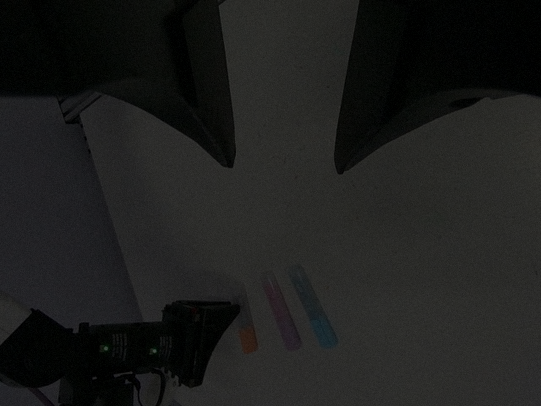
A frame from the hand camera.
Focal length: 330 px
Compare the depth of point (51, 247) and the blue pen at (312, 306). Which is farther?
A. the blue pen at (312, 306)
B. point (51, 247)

B

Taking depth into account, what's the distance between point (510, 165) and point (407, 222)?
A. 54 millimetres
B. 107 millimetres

B

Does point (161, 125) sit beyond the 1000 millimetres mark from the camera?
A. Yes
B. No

B

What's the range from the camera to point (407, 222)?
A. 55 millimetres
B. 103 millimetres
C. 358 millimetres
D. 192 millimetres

C

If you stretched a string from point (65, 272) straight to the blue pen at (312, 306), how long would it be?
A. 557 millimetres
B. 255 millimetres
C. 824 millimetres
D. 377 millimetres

A

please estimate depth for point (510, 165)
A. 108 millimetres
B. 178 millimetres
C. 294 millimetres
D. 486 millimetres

C

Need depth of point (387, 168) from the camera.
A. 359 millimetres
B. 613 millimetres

A

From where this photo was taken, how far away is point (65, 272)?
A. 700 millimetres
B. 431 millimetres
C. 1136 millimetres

A

